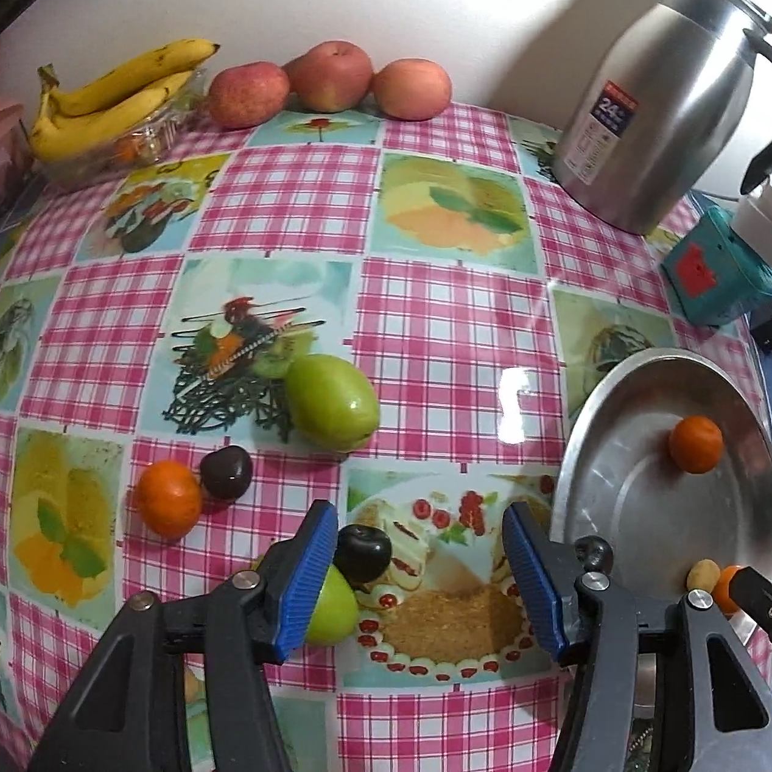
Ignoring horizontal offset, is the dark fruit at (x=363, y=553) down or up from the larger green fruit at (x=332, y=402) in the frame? Down
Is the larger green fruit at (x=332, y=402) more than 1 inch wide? Yes
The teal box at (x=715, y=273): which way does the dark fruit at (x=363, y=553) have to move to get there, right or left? Right
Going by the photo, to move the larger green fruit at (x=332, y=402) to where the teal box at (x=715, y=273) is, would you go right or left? Right
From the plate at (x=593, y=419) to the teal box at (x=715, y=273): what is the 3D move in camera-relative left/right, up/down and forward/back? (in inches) Right by 5.8 inches; up by 4.4 inches; forward by 1.4 inches
